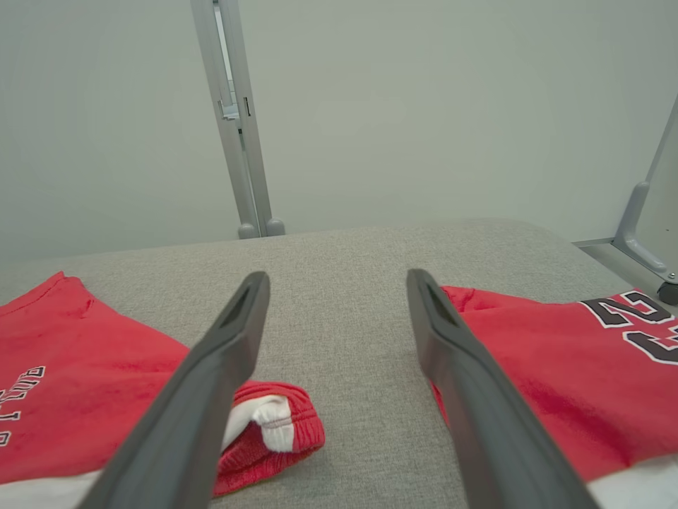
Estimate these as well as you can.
Pixel column 114, row 338 appears at a camera distance of 25.8 centimetres.
Of pixel column 298, row 299 and pixel column 112, row 256, the one in front from the camera's view is pixel column 298, row 299.
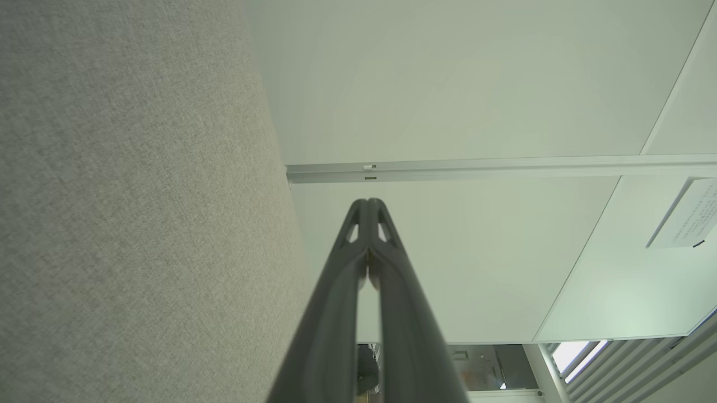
Pixel column 284, row 322 appears at a camera distance of 35.5 centimetres.
Of pixel column 233, row 170 and pixel column 522, row 307, the one in front from the camera's view is pixel column 233, row 170.
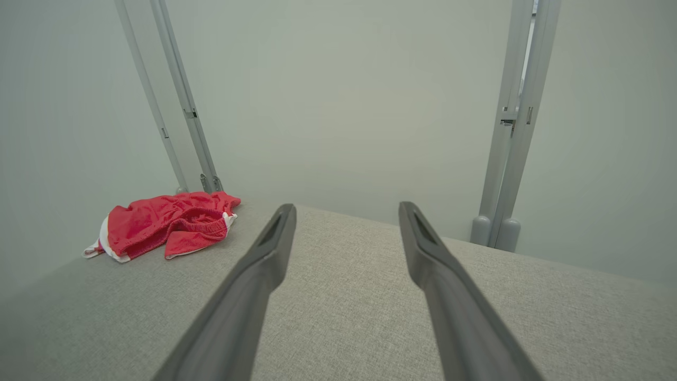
Pixel column 556, row 169 appears at a camera distance of 51.2 centimetres.
Of pixel column 543, row 206 and pixel column 137, row 25, the one in front from the camera's view is pixel column 543, row 206.
